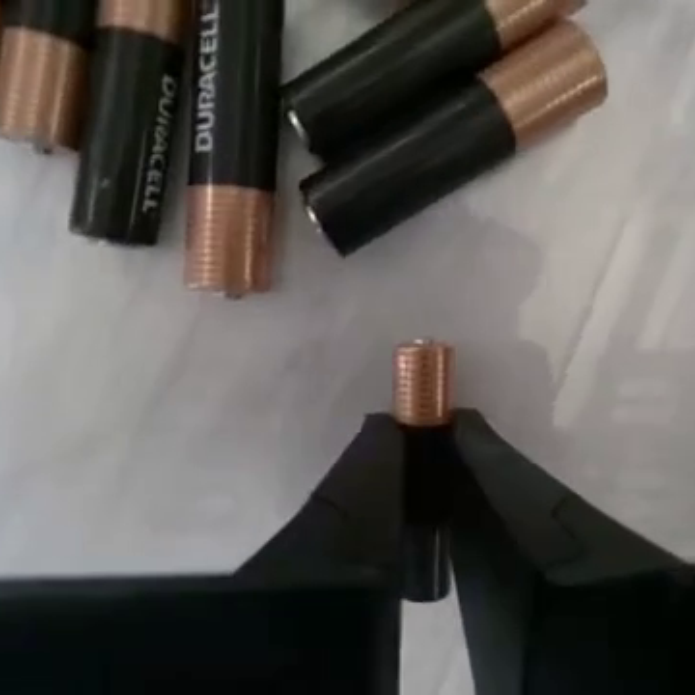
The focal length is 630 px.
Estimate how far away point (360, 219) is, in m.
0.087
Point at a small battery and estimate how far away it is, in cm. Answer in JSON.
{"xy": [58, 68], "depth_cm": 8.4}
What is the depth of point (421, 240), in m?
0.091
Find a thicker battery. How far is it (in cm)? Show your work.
Location: (139, 37)
Edge pixels: (89, 113), (175, 125)
Span in the image = sqrt((175 - 89)**2 + (125 - 113)**2) = 87 px
Actual span ~ 1.1 cm
Depth = focal length * actual span / span in the image = 630 * 1.1 / 87 = 8.0 cm
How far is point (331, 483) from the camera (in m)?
0.078
